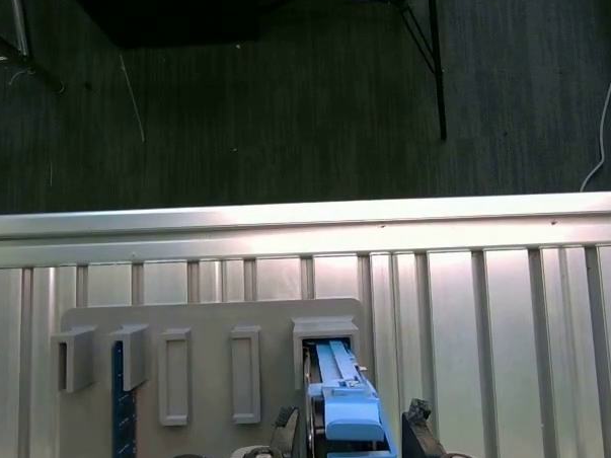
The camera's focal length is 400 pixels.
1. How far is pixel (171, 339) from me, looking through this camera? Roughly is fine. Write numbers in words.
Twenty-five centimetres.
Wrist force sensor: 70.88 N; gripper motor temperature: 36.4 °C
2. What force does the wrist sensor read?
The wrist force sensor reads 70.88 N.
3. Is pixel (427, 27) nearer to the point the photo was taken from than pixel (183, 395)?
Nope.
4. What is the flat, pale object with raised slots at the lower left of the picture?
It is a grey holder or rack with several rectangular slots.
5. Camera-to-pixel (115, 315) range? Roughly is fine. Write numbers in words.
Twenty-six centimetres.
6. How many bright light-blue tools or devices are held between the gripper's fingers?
Just one.
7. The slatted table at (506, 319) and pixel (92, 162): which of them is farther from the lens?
Pixel (92, 162).
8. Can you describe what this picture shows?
A gripper is at a light-blue object in a grey holder with several slots, which sits on a ridged silver metal surface above a dark floor.
